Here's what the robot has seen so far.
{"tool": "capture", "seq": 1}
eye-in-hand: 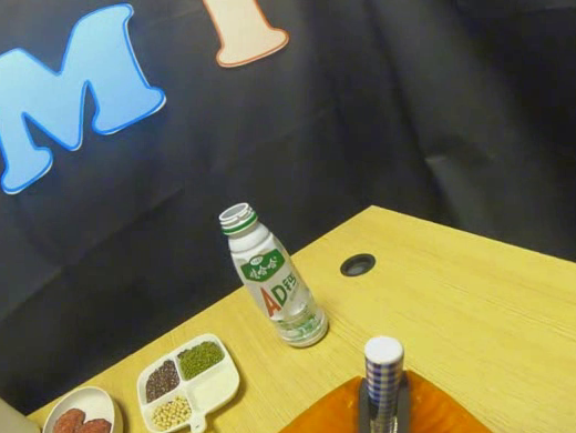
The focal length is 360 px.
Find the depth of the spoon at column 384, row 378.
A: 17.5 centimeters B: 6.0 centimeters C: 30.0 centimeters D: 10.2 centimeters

D

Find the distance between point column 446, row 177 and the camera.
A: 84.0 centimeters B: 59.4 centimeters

A

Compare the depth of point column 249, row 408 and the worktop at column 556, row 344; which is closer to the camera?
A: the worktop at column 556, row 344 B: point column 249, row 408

A

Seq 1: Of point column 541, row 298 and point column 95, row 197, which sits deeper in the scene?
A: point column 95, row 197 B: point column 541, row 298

A

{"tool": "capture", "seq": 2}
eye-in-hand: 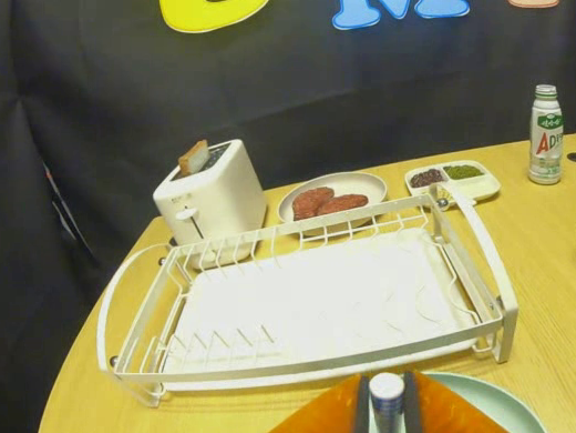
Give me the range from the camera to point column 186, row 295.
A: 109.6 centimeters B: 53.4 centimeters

B

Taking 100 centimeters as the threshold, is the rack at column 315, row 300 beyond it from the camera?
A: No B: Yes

A

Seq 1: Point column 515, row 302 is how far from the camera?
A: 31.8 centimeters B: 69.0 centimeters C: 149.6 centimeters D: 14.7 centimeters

A

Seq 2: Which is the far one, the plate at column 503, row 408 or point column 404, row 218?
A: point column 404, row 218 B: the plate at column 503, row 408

A

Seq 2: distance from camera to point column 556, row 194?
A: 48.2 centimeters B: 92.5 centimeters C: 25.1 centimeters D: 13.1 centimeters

A

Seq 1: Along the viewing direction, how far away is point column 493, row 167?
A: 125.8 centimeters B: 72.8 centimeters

B

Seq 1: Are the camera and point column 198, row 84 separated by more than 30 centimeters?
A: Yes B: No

A

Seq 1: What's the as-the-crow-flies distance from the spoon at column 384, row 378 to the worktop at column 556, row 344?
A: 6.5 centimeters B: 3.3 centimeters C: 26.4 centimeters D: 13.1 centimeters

C

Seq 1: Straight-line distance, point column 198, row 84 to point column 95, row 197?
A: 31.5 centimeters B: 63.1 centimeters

A

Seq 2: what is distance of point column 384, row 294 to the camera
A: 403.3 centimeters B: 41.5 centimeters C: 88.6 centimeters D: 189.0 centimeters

B

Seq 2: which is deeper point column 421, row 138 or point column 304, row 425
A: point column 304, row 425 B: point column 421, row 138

B

